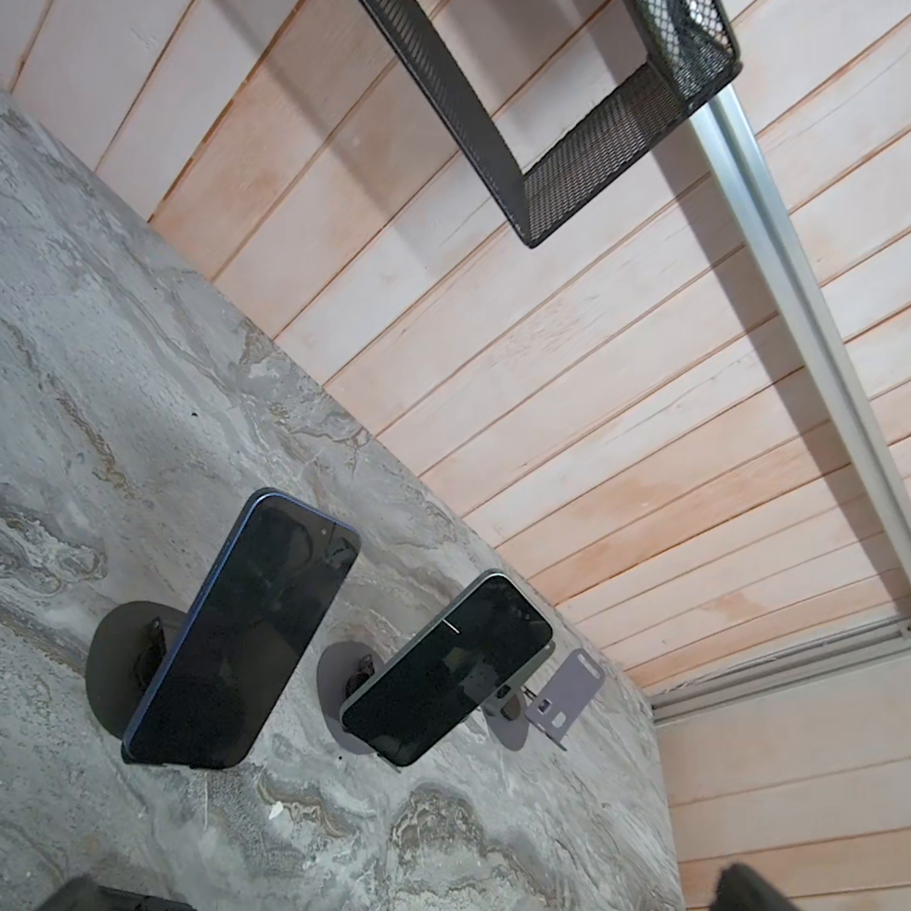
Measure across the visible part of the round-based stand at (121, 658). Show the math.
True size ≈ 6.7 cm
Edges: (93, 714), (151, 602)
Apparent size = √((151 − 93)² + (714 − 602)²) = 126 px
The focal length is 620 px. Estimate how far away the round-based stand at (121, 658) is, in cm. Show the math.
Depth = focal length × true size ÷ apparent size = 620 × 6.7 ÷ 126 = 33.0 cm
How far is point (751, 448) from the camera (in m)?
0.64
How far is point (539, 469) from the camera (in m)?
0.67
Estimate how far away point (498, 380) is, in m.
0.60
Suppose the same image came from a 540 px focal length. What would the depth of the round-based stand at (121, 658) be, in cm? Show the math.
Depth = focal length × true size ÷ apparent size = 540 × 6.7 ÷ 126 = 28.7 cm
